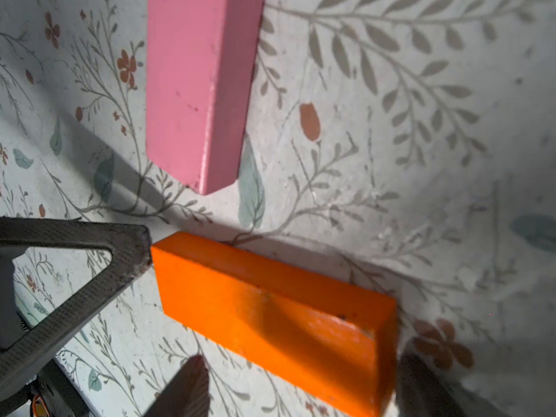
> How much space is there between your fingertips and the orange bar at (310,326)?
1.5 cm
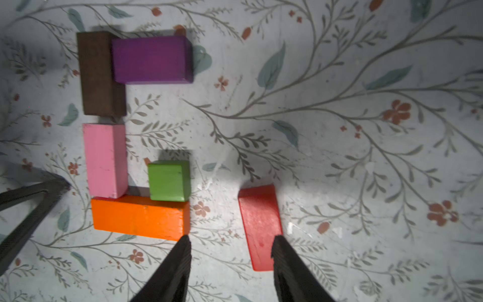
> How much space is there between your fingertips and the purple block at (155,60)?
12.9 cm
